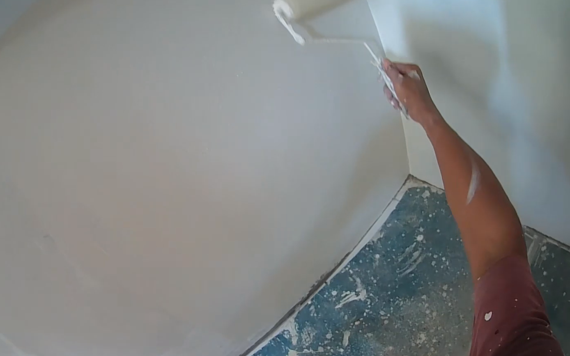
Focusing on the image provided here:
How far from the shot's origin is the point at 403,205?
2.667 ft

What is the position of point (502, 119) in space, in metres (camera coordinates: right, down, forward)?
(0.548, -0.140, 0.447)

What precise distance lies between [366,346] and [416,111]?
2.010 feet

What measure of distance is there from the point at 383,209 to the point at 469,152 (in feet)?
1.80

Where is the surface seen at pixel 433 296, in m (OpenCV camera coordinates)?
(0.407, 0.335, 0.559)

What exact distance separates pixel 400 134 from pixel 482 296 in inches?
24.66

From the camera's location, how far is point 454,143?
1.067ft

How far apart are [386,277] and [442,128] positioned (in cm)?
50.6

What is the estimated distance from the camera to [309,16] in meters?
0.40

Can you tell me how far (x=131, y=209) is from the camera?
38.4 cm

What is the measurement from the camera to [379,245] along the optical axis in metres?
0.76

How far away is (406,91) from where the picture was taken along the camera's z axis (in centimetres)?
38.5

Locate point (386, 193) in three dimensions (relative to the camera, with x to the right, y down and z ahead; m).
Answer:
(0.348, 0.055, 0.819)

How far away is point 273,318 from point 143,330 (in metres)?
0.39

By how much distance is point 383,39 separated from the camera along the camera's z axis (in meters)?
0.55

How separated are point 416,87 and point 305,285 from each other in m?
0.62

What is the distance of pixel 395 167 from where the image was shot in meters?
0.79

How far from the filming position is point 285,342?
66.6 centimetres
